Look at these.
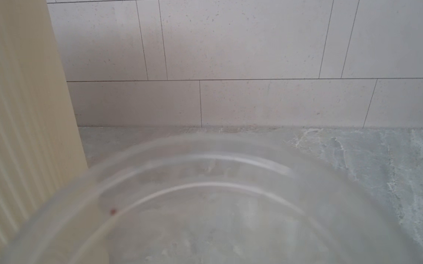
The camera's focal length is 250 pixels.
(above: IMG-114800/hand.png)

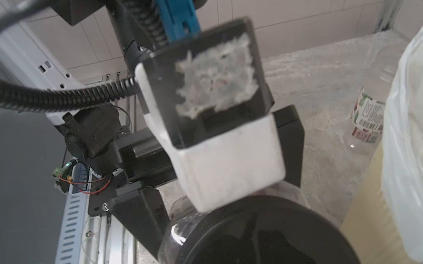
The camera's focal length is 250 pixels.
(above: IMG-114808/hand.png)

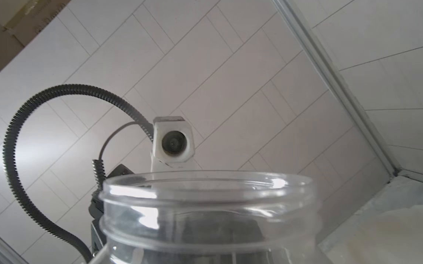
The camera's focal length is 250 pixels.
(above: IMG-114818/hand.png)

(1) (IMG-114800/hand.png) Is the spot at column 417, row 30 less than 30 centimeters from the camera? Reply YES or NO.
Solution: NO
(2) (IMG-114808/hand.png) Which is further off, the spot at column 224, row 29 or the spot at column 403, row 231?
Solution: The spot at column 403, row 231
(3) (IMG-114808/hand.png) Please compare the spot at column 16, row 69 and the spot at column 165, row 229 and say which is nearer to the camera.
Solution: The spot at column 165, row 229
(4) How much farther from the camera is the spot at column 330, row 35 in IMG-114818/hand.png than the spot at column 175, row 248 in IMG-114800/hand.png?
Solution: 37.9 centimeters
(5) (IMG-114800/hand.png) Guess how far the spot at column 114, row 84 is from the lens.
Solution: 47.9 centimeters
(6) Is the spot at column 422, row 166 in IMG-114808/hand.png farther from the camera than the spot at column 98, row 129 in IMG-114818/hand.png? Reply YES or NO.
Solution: NO
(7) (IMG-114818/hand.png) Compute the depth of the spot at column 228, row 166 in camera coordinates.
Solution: 74.6 centimeters
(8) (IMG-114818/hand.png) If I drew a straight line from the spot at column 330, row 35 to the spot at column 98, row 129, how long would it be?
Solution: 65.0 centimeters
